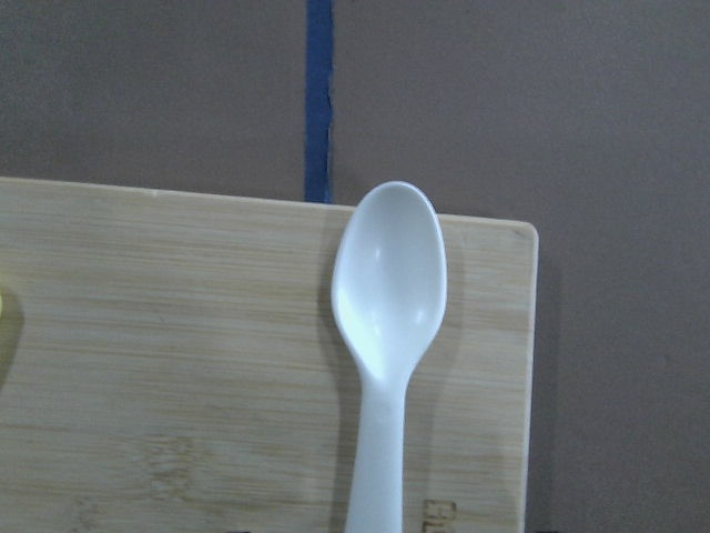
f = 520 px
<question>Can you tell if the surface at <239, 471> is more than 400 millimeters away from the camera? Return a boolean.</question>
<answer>False</answer>
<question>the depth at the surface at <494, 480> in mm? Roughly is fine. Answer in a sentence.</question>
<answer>The camera is 158 millimeters from the surface at <494, 480>.</answer>
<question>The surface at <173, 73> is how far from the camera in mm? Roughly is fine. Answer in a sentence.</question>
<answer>It's about 179 millimeters away.</answer>
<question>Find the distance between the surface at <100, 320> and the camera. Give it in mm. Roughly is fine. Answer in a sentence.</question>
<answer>That's 157 millimeters.</answer>
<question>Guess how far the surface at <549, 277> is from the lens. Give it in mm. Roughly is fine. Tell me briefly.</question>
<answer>177 millimeters, roughly.</answer>
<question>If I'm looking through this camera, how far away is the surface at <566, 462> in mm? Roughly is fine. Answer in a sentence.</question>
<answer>The depth is 171 millimeters.</answer>
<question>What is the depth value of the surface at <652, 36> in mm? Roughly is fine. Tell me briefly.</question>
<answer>Depth: 187 millimeters.</answer>
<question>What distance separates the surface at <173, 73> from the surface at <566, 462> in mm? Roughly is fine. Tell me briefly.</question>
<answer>188 millimeters</answer>
